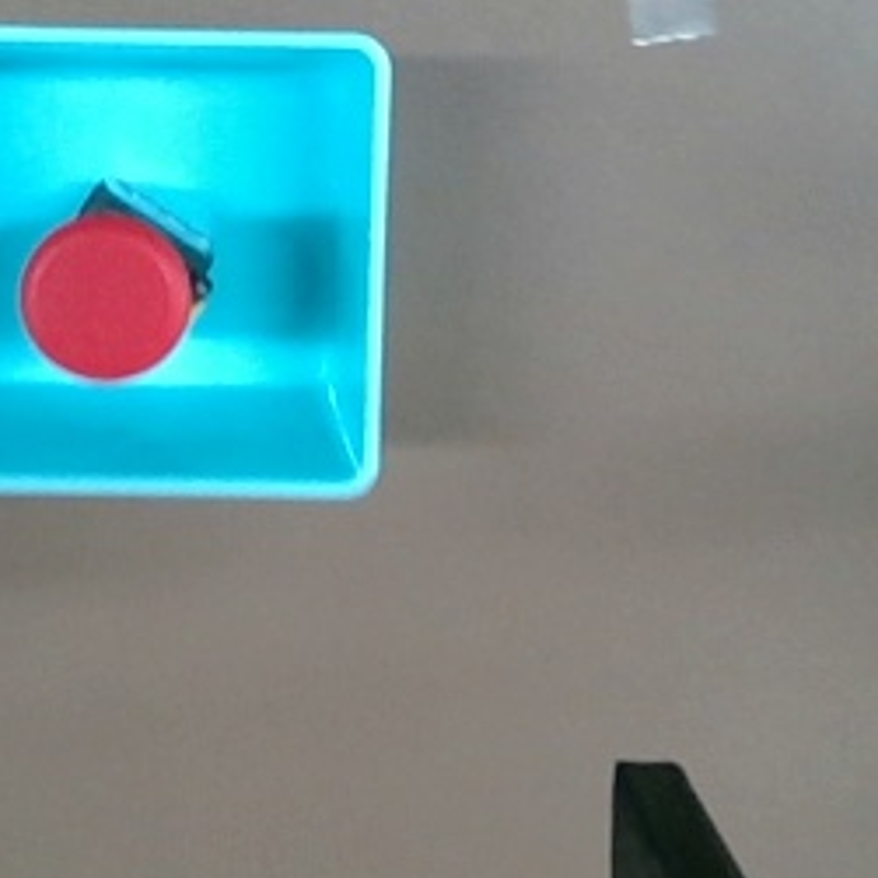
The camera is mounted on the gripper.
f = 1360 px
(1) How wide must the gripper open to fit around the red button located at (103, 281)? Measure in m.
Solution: Probably around 0.037 metres.
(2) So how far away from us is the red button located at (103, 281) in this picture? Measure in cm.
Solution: Roughly 30.2 centimetres.
